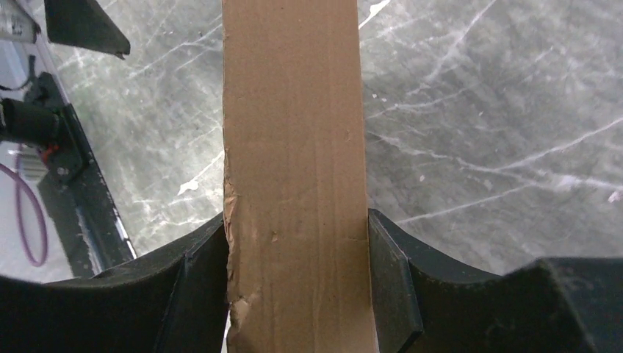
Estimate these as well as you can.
Question: I want to know how far point [108, 133] is from the camera. (in m)
Answer: 0.461 m

Question: Compute the depth of point [377, 151] in camera coordinates. (in m)
Answer: 0.311 m

Question: Which is more close to camera, point [328, 326] or point [205, 215]?
Answer: point [328, 326]

